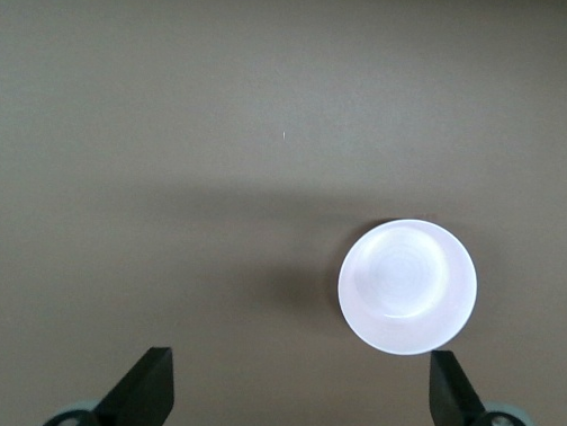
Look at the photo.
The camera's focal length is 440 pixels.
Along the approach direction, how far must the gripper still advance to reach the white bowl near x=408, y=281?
25.0 centimeters

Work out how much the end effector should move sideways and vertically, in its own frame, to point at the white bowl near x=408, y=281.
right 8.4 centimeters / down 4.4 centimeters

